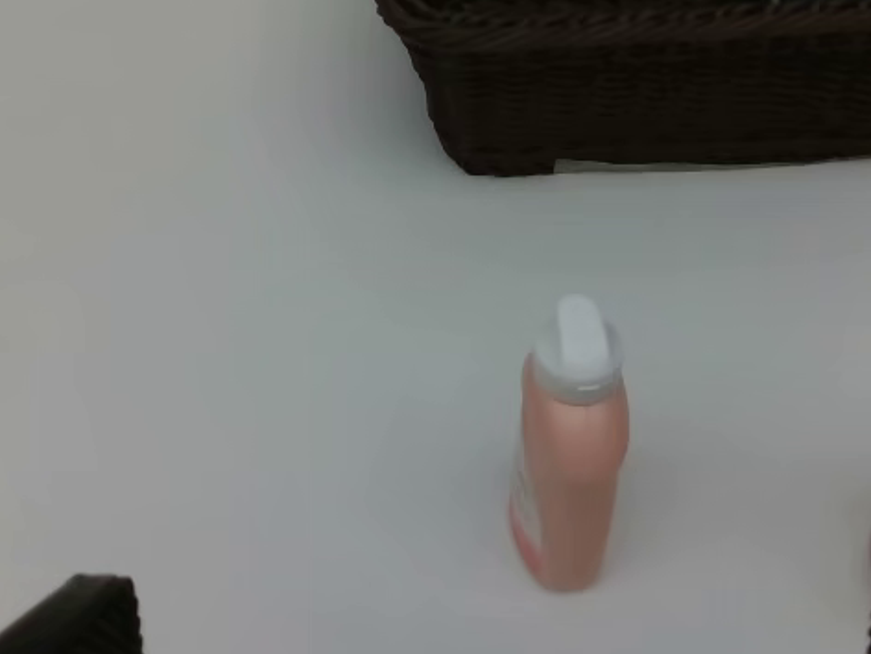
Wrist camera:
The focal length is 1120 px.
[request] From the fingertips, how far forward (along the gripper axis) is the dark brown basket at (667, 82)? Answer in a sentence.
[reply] Only counting the approach direction, the dark brown basket is forward of the fingertip plane by 15.1 inches.
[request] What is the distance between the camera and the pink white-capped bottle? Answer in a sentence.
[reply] From the lens, the pink white-capped bottle is about 13.6 inches away.
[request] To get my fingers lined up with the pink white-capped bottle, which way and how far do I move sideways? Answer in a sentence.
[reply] I need to move sideways to line up with the pink white-capped bottle, and the move is 1.1 inches to the right.
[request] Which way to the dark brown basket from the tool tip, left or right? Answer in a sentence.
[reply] Relative to the end effector, the dark brown basket falls on the right.
